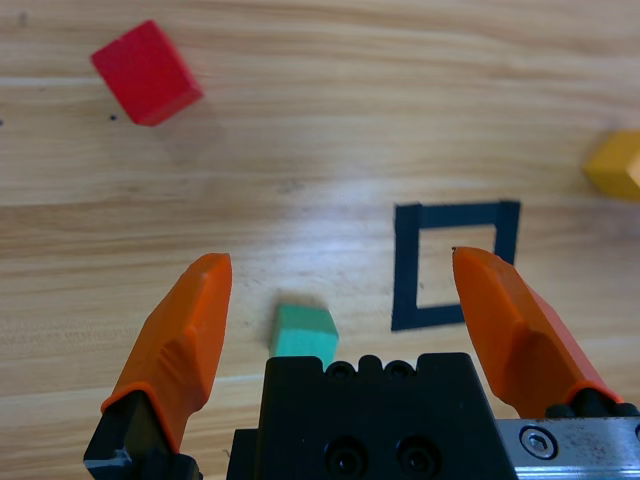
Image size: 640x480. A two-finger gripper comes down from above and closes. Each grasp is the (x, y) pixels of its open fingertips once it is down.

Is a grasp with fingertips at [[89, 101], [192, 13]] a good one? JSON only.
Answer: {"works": true}

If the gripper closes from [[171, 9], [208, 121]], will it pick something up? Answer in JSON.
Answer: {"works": true}

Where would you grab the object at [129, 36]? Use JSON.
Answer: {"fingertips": [[113, 108], [201, 53]]}

